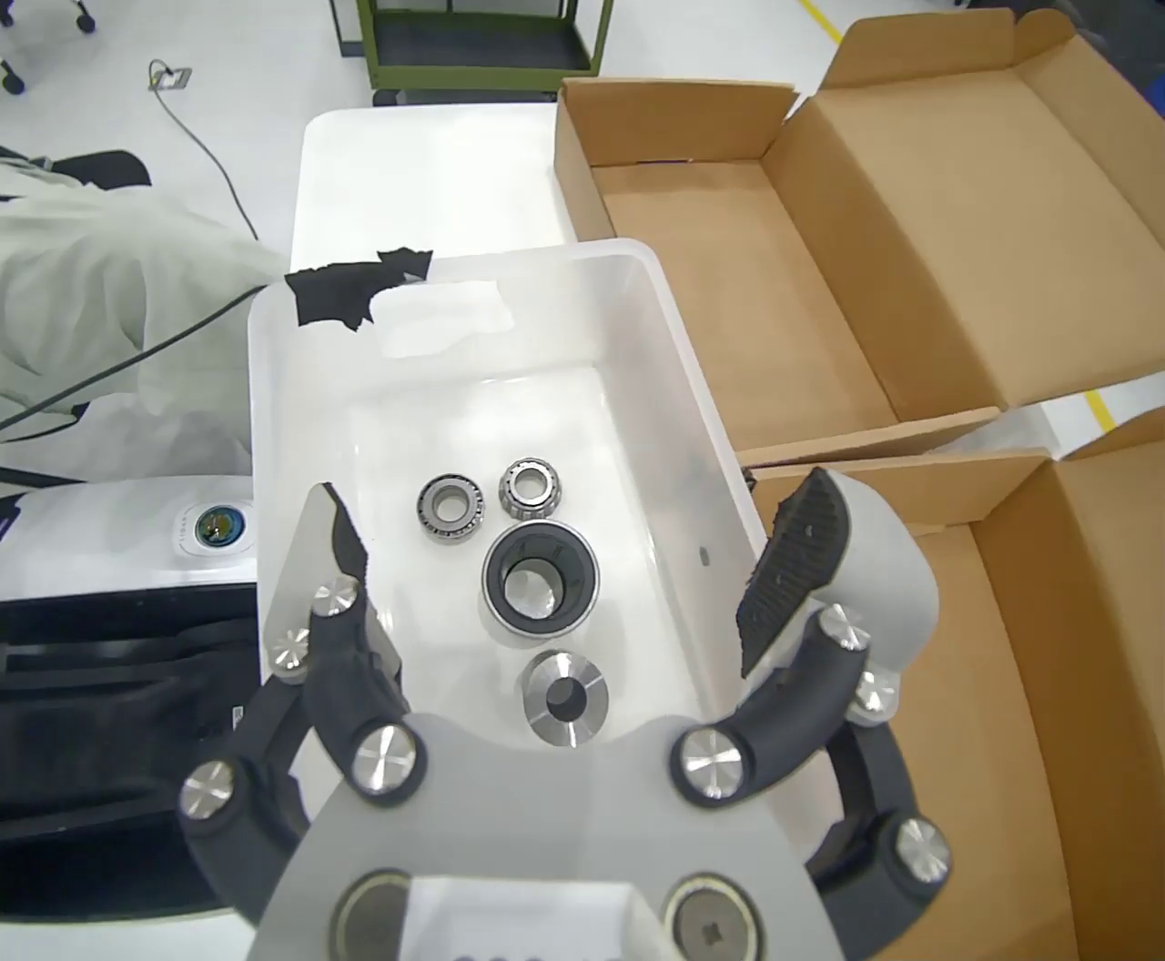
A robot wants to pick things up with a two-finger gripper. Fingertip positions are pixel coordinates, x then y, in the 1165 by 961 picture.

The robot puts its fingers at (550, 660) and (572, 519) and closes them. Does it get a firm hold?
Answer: Yes

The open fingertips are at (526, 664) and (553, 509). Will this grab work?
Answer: Yes

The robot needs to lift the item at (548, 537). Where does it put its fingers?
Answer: [[465, 572], [613, 592]]

